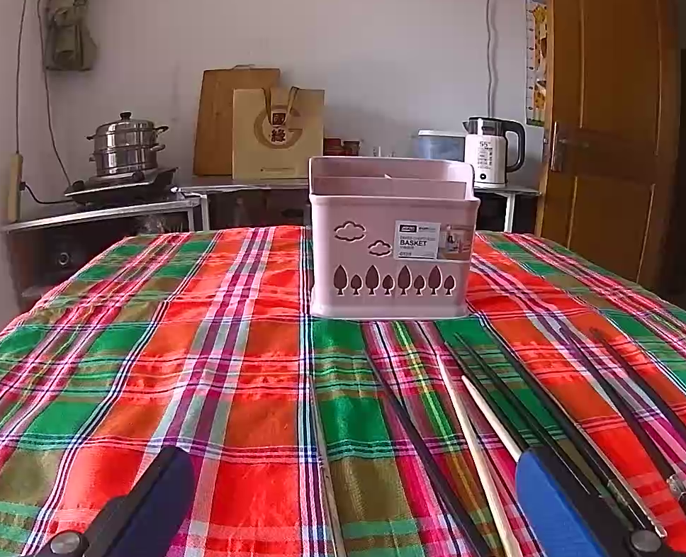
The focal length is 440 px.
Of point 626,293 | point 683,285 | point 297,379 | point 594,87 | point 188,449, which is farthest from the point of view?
point 683,285

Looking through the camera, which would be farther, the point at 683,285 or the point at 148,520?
the point at 683,285

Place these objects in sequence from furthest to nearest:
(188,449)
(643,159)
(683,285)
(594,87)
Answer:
1. (683,285)
2. (643,159)
3. (594,87)
4. (188,449)

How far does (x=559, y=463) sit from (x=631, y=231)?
6.239ft

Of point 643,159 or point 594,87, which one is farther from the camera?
point 643,159

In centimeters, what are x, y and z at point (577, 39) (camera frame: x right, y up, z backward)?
(83.1, 90.2, -124.5)

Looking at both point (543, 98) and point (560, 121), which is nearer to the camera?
point (560, 121)

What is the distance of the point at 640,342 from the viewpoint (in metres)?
0.334

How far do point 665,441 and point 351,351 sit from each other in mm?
237

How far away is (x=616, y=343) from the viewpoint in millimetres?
335

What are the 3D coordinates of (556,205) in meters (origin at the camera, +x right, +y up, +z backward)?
(0.765, 0.280, -1.429)

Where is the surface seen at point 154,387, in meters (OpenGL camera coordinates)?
(-0.130, -0.071, -0.272)

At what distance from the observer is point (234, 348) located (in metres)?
0.324

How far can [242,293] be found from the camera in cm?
43.0

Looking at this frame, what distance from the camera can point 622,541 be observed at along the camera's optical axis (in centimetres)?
5.9

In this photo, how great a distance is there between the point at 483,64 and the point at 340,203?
168.6 centimetres

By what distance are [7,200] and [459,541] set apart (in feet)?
5.260

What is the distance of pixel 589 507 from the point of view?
0.072 metres

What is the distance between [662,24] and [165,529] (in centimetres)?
224.3

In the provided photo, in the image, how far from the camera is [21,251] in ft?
4.053

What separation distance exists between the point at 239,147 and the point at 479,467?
1385 mm

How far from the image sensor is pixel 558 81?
1.283 meters

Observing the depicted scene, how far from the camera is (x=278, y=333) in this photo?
13.84 inches
